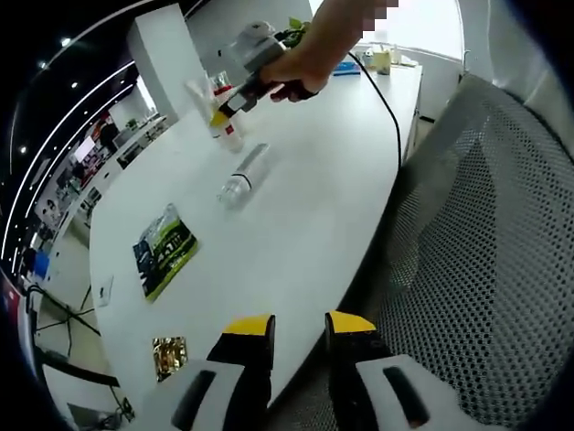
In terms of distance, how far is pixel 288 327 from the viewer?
0.141 meters

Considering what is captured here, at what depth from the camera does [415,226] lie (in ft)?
0.514

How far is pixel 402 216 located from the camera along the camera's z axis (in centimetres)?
18.1

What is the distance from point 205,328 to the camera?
0.504 feet

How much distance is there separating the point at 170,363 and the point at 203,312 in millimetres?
77

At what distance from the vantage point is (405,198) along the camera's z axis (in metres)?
0.191

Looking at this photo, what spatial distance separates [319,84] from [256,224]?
0.675 ft

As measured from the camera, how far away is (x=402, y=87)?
47.2 cm

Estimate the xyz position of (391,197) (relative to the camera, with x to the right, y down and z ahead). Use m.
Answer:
(0.124, -0.023, 0.206)

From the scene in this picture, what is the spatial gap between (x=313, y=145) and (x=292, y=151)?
0.121 ft

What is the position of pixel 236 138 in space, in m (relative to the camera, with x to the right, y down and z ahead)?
(-0.108, -0.162, 0.376)

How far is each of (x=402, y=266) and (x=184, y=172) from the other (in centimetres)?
43.2

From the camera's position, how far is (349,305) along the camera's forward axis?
153 millimetres

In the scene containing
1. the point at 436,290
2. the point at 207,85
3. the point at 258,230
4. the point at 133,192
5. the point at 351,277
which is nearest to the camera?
the point at 436,290

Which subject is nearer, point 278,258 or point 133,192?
point 278,258

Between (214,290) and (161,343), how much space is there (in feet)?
0.325

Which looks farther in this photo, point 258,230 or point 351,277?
point 258,230

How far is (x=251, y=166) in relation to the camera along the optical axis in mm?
268

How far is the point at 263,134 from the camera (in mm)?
386

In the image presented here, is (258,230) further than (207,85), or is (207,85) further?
(207,85)

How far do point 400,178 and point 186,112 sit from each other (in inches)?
111.69

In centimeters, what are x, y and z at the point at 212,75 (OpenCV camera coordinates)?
(-16.1, -29.9, 30.9)

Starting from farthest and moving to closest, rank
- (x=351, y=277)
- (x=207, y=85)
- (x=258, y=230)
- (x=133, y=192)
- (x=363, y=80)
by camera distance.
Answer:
1. (x=363, y=80)
2. (x=133, y=192)
3. (x=207, y=85)
4. (x=258, y=230)
5. (x=351, y=277)
